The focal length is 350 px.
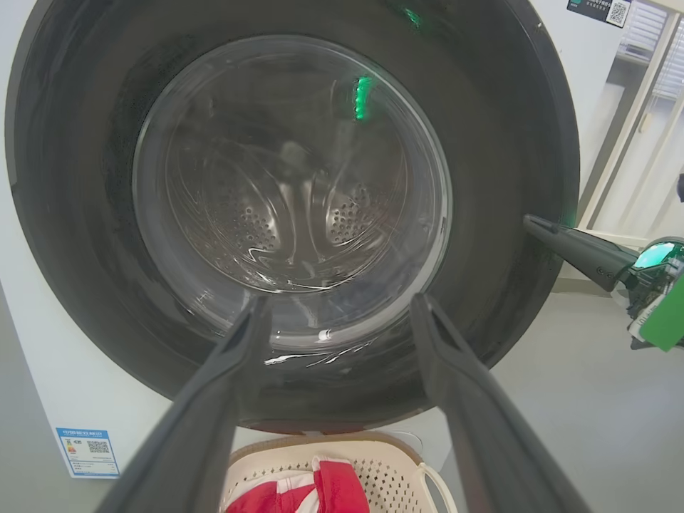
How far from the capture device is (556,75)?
25.7cm

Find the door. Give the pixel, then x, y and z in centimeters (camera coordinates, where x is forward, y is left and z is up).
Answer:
(69, 213), at (30.0, 24.2, 3.8)

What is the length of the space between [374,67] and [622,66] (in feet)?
4.522

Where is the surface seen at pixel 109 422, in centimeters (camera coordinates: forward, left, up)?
(45.1, 30.6, -21.8)

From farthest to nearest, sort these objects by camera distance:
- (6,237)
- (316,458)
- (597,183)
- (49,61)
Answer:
(597,183), (316,458), (6,237), (49,61)

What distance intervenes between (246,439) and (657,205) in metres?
1.768

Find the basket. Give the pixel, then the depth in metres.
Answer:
[383, 464], 0.508 metres

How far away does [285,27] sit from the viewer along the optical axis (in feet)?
0.889

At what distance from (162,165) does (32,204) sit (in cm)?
11.3

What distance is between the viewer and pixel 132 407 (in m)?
0.443

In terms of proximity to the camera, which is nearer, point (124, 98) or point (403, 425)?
point (124, 98)

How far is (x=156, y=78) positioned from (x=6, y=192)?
0.612 ft

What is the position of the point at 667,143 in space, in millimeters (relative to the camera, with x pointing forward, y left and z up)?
(1255, -1234, 427)

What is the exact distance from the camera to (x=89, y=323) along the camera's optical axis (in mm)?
349

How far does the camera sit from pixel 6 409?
0.610 meters

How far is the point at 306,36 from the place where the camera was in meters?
0.278

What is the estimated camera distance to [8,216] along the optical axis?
0.320m

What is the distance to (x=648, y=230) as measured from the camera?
1449 millimetres
